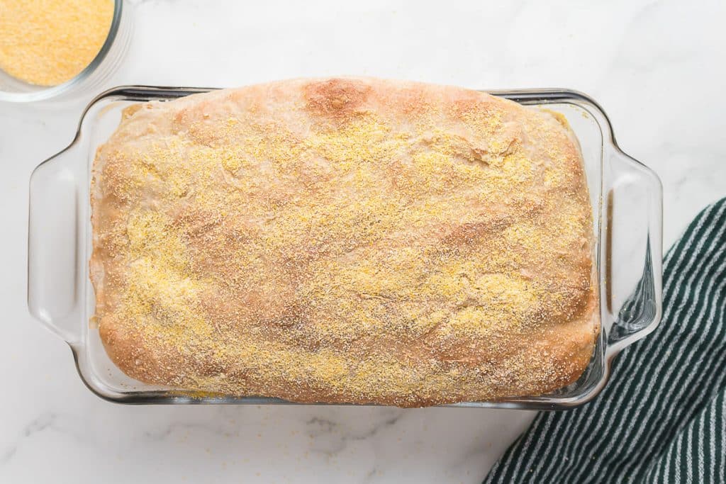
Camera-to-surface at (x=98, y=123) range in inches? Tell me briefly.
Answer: That's 16.8 inches.
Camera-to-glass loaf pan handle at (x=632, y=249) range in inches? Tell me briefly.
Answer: That's 17.1 inches.
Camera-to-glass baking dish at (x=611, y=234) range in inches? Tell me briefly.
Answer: That's 16.7 inches.
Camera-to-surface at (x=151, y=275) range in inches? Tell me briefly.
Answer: That's 15.7 inches.
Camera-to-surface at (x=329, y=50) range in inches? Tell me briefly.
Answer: That's 18.5 inches.
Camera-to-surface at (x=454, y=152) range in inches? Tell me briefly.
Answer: That's 15.4 inches.
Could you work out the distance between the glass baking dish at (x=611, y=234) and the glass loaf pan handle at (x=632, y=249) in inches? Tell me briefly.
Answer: 0.6 inches or so.
